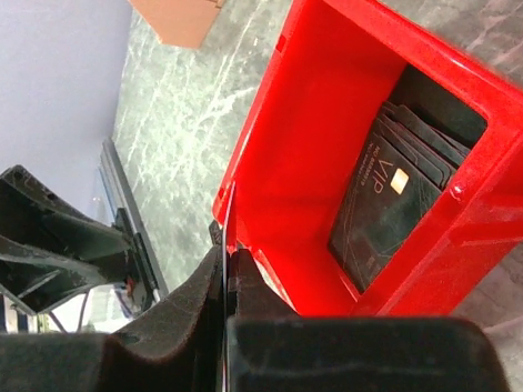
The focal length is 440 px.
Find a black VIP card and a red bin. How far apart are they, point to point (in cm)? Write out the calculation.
Black VIP card: pixel (389, 196), depth ≈ 22.2 cm
Red bin: pixel (344, 49), depth ≈ 20.3 cm
Offset in the image plane ≈ 7.3 cm
Depth offset = 22.2 − 20.3 = 1.9 cm
Distance = √(offset in the image plane² + depth offset²) = √(7.3² + 1.9²) = 7.5 cm
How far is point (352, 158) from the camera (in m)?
0.25
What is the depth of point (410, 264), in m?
0.14
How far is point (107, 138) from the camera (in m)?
0.84
